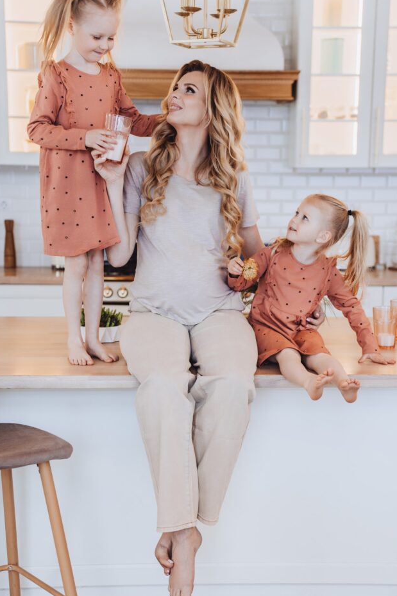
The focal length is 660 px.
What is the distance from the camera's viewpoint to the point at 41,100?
6.17ft

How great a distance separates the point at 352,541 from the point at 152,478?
0.74 m

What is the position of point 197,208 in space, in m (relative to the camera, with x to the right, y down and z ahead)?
(0.00, -0.29, 2.11)

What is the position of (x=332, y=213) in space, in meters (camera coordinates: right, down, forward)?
(0.41, -0.26, 2.02)

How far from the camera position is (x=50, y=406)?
1.95 m

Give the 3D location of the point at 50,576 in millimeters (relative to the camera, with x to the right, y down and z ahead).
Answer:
(-454, 856, 2036)

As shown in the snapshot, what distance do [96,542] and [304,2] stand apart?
307cm

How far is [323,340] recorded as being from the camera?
2.18 m

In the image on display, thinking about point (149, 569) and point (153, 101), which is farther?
point (153, 101)

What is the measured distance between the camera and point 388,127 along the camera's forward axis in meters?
3.82

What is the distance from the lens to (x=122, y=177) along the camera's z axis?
197cm

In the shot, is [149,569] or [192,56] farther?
[192,56]

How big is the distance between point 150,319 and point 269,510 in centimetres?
69

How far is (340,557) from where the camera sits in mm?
2055

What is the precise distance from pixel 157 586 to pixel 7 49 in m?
2.97

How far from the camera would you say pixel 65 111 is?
6.27 ft

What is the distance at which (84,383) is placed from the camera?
175cm

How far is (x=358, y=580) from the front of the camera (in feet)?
6.76

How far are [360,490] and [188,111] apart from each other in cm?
129

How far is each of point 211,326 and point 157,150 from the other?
607 millimetres

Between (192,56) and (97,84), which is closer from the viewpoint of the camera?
(97,84)
